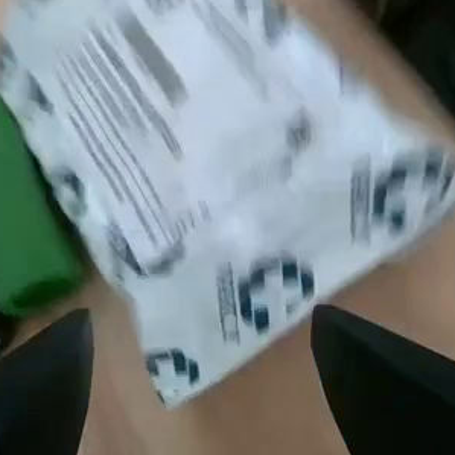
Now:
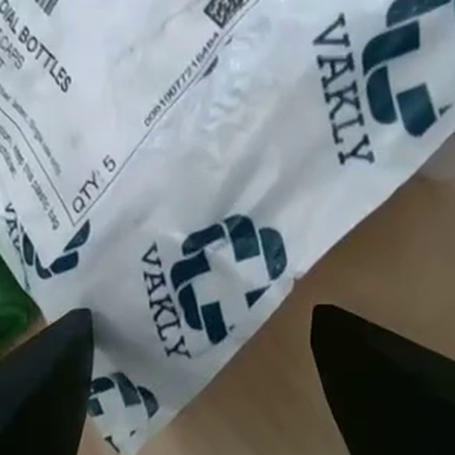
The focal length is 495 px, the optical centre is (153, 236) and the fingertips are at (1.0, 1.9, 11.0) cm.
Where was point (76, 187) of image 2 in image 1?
[174, 220]
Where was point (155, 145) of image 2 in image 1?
[240, 207]
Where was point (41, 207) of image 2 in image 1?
[142, 228]
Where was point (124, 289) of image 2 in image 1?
[200, 292]
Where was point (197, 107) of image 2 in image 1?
[273, 195]
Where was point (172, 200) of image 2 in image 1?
[246, 242]
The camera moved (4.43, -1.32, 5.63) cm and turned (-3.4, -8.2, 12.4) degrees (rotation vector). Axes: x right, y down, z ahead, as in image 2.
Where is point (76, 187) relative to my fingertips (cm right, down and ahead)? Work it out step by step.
Same point in image 1: (174, 220)
Lens distortion: small
Corrected for the turn = (174, 220) rotated by (3.4, 8.2, -12.4) degrees = (238, 178)
Parallax in x = 238 − 76 = 162 px
Pixels from centre = 238 − 153 = 85 px
Depth = (focal length × move right − pixels from centre × move ahead) ÷ parallax = (495 × 4.43 − 85 × 5.63) ÷ 162 = (2192.85 − 478.55) ÷ 162 = 1714.3 ÷ 162 = 10.6 cm
Right of the camera = (x − centre x) × depth ÷ focal length = (76 − 153) × 10.6 ÷ 495 = -1.6 cm
Down from the camera = (y − centre y) × depth ÷ focal length = (187 − 236) × 10.6 ÷ 495 = -1.0 cm
From the fingertips = (right, down, depth) − fingertips = (-1.6, -1.0, 10.6) − (1.0, 1.9, 11.0) = (-2.6, -2.9, -0.4) cm
Would the fingertips close on that exact spot? no
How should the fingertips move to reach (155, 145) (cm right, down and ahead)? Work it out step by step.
Same point in image 1: (240, 207)
Lens distortion: small
Corrected for the turn = (240, 207) rotated by (3.4, 8.2, -12.4) degrees = (304, 149)
Parallax in x = 304 − 155 = 149 px
Pixels from centre = 304 − 153 = 151 px
Depth = (focal length × move right − pixels from centre × move ahead) ÷ parallax = (495 × 4.43 − 151 × 5.63) ÷ 149 = (2192.85 − 850.13) ÷ 149 = 1342.72 ÷ 149 = 9.0 cm
Right of the camera = (x − centre x) × depth ÷ focal length = (155 − 153) × 9.0 ÷ 495 = 0.0 cm
Down from the camera = (y − centre y) × depth ÷ focal length = (145 − 236) × 9.0 ÷ 495 = -1.7 cm
From the fingertips = (right, down, depth) − fingertips = (0.0, -1.7, 9.0) − (1.0, 1.9, 11.0) = (-1.0, -3.6, -2.0) cm
Would the fingertips close on that exact spot? no
